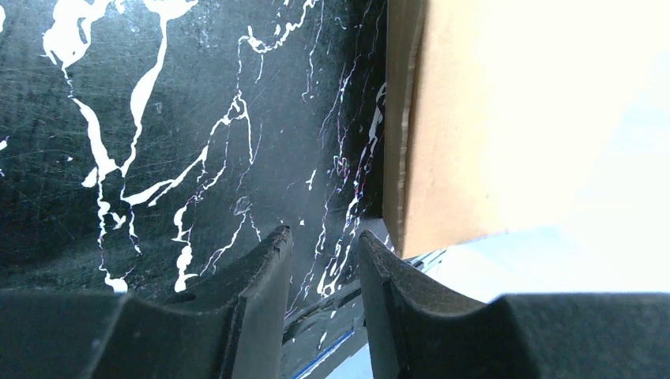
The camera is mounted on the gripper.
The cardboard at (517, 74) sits 7.6in from the gripper's fingertips.
